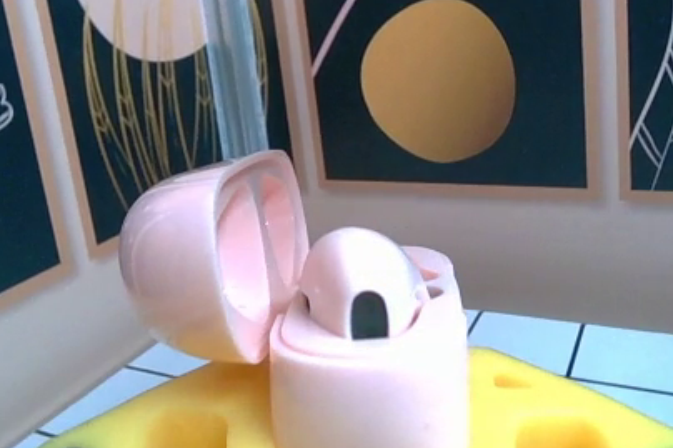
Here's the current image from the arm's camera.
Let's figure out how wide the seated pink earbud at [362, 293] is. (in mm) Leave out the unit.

13

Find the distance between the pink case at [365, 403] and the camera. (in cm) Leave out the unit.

6

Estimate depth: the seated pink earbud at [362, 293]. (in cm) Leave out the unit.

6

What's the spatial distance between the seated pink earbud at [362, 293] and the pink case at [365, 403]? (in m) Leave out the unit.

0.01

